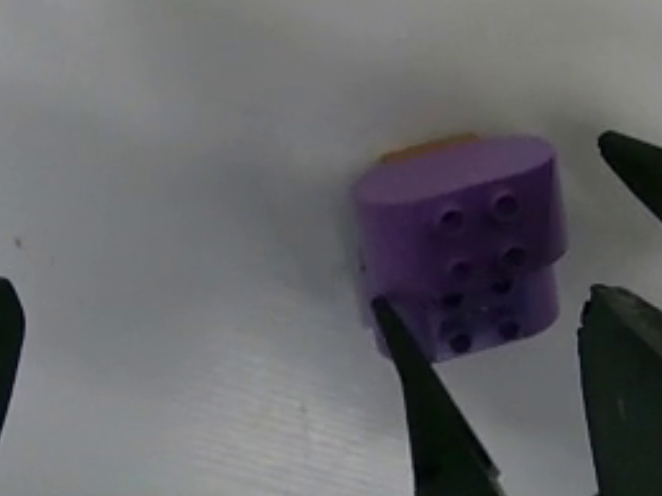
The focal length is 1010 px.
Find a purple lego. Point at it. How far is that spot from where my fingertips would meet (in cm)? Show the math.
Where the fingertips would meet: pixel (283, 306), depth ≈ 14.9 cm
Purple lego: pixel (463, 236), depth ≈ 28.1 cm
Forward = object depth - fingertip depth = 28.1 - 14.9 = 13.2 cm
Right of the fingertips ≈ 4.5 cm
Down from the fingertips ≈ -0.5 cm
Distance = √(forward² + right² + down²) = √(13.2² + 4.5² + (-0.5)²) = 14.0 cm
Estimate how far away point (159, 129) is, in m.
0.300
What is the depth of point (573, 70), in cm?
33.7
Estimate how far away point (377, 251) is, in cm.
29.6
